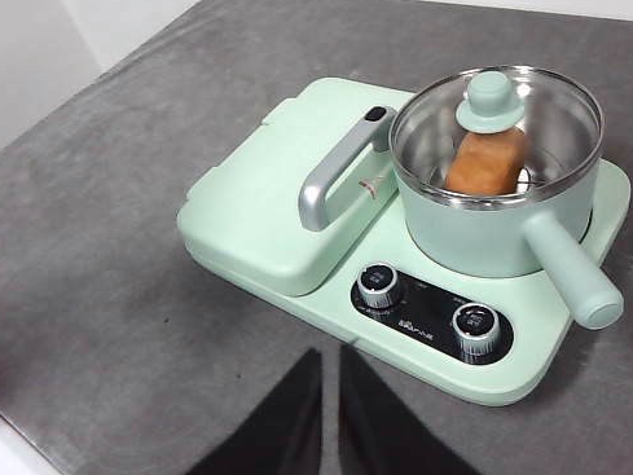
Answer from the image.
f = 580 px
Let me check the distance from the grey table at (73, 255) to the orange-brown potato at (484, 163). Answer in centimetres. Round it. Spell it out.
Answer: fifty centimetres
I need the actual distance from pixel (51, 304) to pixel (405, 47), not the on-screen one. Answer in centimetres. Round it. Spell it out.
Answer: fifty-seven centimetres
Give me the range from the camera to the orange-brown potato at (484, 163). Answer in centimetres. Round it. Spell it out.
Answer: forty-four centimetres
Give me the range from the camera to the grey table at (73, 255). Answer in centimetres. Round it. Spell it out.
Answer: seventy centimetres
